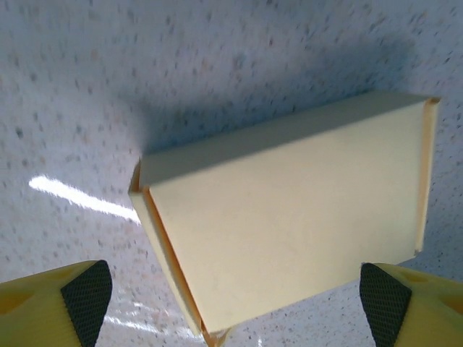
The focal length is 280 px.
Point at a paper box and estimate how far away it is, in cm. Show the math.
Position in the image: (264, 216)
Edges: (157, 255), (432, 146)
Span in the image = sqrt((432 - 157)^2 + (255 - 146)^2) = 296 px
Real span: about 15.3 cm
Depth = focal length * real span / span in the image = 280 * 15.3 / 296 = 14.5 cm
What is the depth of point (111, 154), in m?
0.15
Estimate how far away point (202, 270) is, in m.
0.14
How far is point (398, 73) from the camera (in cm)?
17.5
